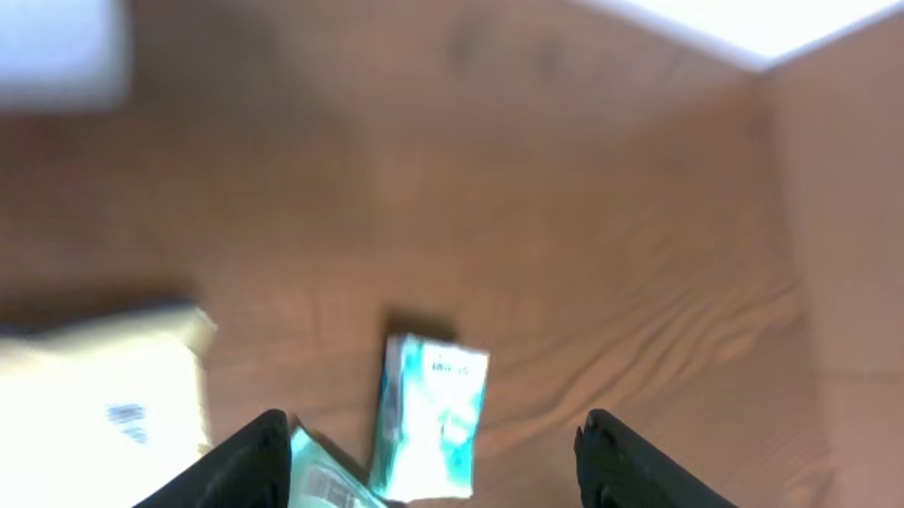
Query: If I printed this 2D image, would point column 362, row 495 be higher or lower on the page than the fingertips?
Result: lower
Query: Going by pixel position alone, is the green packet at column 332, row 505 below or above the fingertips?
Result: below
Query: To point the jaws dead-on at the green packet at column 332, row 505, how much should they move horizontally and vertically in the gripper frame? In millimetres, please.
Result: left 42 millimetres, then down 113 millimetres
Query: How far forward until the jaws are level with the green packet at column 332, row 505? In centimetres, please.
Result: 7.1 centimetres
